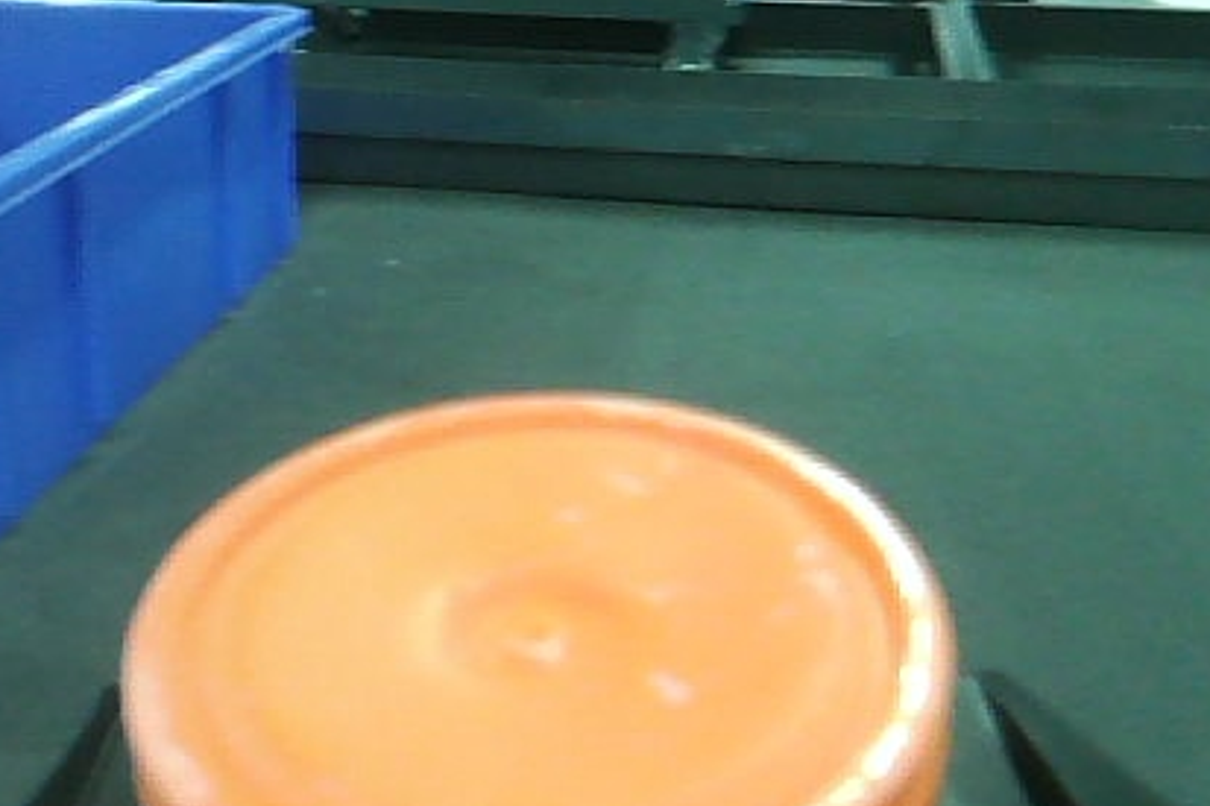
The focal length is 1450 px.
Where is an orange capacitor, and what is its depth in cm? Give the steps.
Position in the image: (537, 725)
Opposite edges: (136, 763), (947, 763)
Size in pixels = 947 − 136 = 811 px
True size ≈ 4.6 cm
Depth = focal length × true size / size in pixels = 1450 × 4.6 / 811 = 8.2 cm
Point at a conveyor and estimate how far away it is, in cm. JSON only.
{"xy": [918, 461], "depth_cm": 75.9}
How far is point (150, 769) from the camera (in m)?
0.082
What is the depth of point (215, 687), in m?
0.086
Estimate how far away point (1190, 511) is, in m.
0.711
